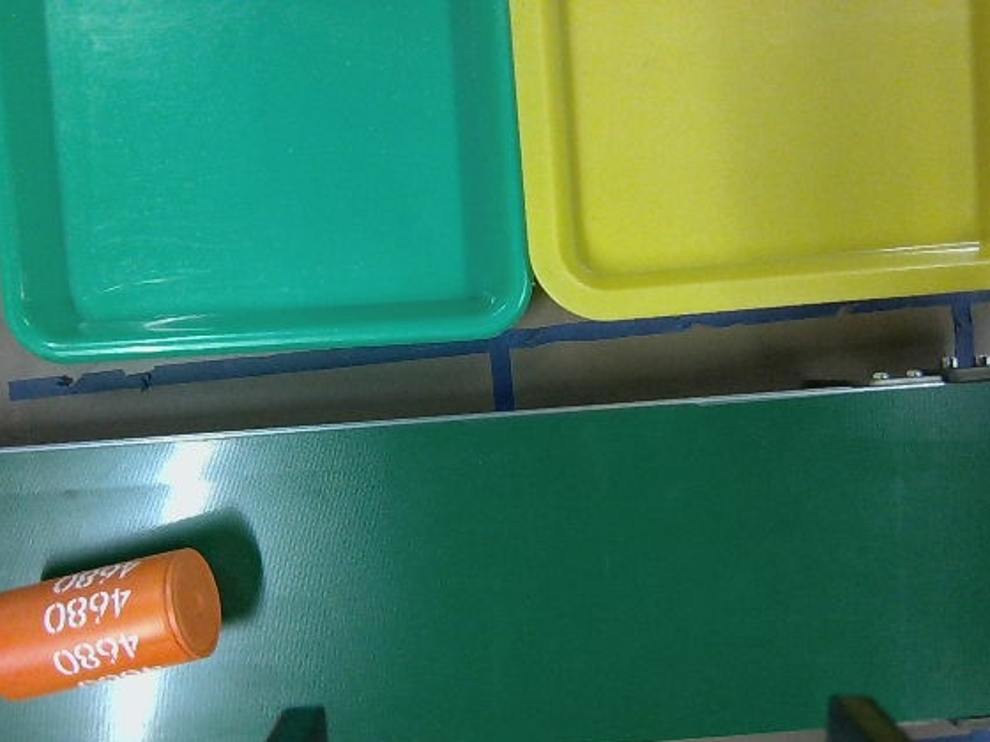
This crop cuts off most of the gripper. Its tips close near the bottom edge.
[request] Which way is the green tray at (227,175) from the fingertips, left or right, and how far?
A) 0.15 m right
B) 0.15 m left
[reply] B
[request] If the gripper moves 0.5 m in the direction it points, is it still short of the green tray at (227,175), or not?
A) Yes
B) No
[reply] B
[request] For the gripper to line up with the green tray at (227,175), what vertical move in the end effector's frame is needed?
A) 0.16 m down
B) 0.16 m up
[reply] B
